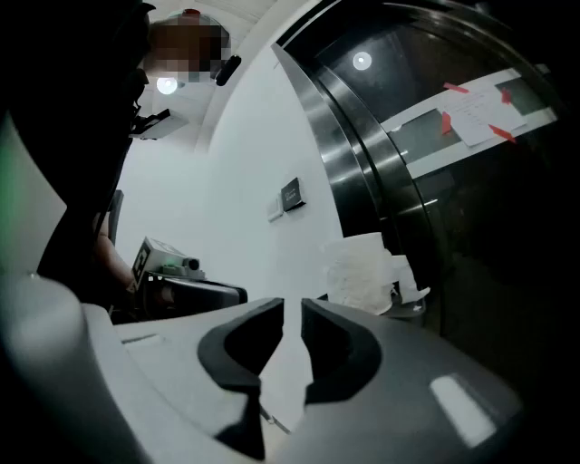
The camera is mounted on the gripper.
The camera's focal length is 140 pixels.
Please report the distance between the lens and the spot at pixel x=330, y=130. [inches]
About 11.6 in from the camera.

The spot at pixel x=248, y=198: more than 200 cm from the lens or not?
No

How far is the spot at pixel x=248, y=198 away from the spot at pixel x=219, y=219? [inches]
I'd say 18.9 in.

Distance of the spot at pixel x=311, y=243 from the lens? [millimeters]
About 382 mm.

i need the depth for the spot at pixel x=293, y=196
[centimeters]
Close to 42.7 cm.

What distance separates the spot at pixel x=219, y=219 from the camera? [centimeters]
Around 100.5 cm.

